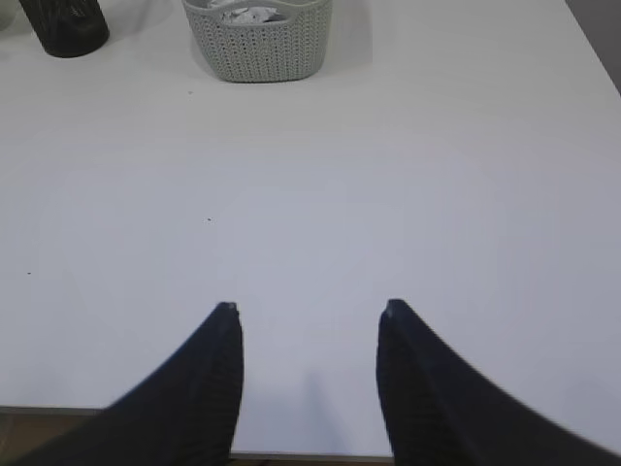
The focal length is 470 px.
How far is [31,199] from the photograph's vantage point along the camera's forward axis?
0.436 metres

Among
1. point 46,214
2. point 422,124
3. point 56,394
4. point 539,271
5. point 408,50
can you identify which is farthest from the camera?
point 408,50

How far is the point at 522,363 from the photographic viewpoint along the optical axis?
0.330m

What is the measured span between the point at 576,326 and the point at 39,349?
0.389 meters

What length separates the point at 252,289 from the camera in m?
0.372

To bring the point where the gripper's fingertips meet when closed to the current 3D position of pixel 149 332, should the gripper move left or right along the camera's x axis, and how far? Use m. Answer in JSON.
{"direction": "left", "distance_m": 0.119}

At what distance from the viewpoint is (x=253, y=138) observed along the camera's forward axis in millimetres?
476

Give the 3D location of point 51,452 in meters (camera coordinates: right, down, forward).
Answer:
(-0.034, 0.031, 0.062)

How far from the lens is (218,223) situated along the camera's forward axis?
0.412 m

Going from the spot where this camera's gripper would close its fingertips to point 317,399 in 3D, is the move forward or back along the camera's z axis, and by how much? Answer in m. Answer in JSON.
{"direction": "forward", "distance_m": 0.200}

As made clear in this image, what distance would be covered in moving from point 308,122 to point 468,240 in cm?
20.0

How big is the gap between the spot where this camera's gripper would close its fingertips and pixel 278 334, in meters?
0.238

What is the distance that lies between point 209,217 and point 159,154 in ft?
0.323

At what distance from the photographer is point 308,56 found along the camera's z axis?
0.503 metres

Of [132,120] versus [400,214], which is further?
[132,120]

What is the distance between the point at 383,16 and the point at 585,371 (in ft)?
1.515

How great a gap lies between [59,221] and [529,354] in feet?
1.286

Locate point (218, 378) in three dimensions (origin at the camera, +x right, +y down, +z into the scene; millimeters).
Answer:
(-18, 32, 92)

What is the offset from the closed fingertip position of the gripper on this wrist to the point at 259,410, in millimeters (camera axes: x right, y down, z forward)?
(-34, 104, 196)

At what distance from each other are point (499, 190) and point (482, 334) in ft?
0.463

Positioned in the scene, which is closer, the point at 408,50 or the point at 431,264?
the point at 431,264

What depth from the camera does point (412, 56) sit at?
0.549 metres

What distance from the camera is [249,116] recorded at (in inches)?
19.53

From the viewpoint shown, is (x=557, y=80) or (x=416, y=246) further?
(x=557, y=80)

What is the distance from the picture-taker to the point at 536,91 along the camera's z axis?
503 millimetres

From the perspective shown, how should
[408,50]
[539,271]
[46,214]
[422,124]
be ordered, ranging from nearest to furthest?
[539,271] → [46,214] → [422,124] → [408,50]

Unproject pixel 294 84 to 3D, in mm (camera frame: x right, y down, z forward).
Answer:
(-20, -143, 526)
